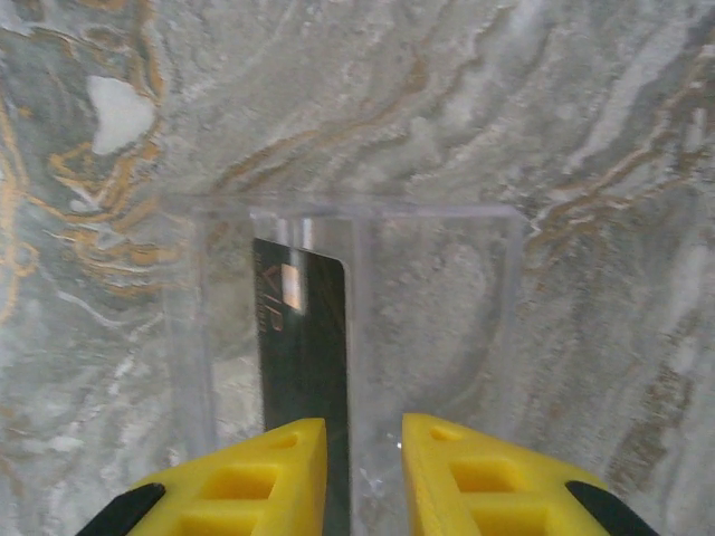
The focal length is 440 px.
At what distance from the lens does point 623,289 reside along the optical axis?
17.3 centimetres

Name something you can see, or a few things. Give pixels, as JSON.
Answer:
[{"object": "clear plastic box", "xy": [358, 210]}, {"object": "dark glossy credit card", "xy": [302, 335]}]

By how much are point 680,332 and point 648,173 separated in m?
0.07

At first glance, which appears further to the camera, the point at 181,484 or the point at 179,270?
the point at 179,270

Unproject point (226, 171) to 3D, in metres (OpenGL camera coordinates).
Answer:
(-0.041, 0.030, -0.134)

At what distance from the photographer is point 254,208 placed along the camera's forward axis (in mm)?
138

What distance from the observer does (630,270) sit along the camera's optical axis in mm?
172

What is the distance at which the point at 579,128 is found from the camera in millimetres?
156

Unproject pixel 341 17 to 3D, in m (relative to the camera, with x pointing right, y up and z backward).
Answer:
(-0.005, 0.077, -0.132)

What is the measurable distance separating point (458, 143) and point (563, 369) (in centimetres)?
10.0

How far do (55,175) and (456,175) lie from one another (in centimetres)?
12.3

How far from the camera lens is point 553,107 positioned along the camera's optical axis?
0.499ft

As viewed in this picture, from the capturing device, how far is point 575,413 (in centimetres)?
18.0

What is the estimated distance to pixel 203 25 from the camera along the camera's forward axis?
0.410 feet

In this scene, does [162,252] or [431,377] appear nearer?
[162,252]

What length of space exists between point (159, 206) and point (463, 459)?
111 millimetres

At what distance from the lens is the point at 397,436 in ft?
0.54

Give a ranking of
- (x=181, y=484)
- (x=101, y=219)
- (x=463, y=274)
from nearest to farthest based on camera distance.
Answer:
(x=181, y=484), (x=101, y=219), (x=463, y=274)
